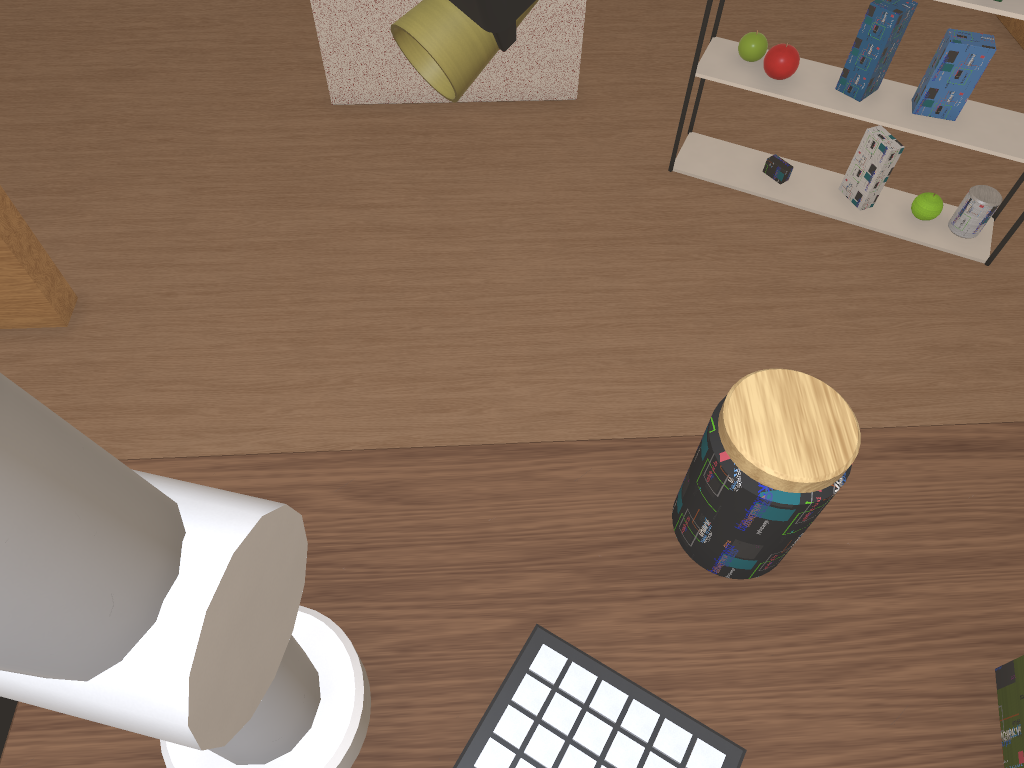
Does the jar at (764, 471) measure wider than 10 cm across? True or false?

False

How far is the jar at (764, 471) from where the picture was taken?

Looks like 36.4 cm.

